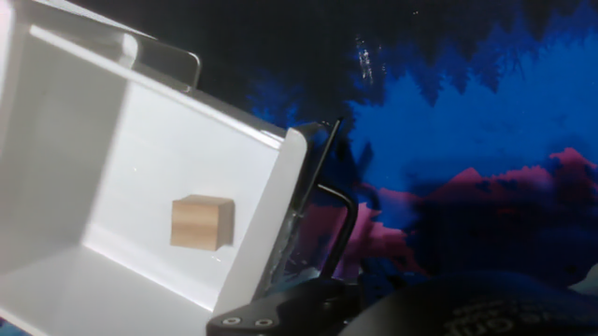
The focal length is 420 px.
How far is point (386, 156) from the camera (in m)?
0.367
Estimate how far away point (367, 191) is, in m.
0.374
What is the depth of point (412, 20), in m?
0.350
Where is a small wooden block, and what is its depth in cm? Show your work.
Position in the image: (202, 213)
Opposite edges: (172, 219), (233, 226)
Apparent span = √((233 − 172)² + (226 − 219)²) = 61 px
Physical span ≈ 4.0 cm
Distance from the camera = focal length × physical span ÷ apparent span = 420 × 4.0 ÷ 61 = 27.5 cm
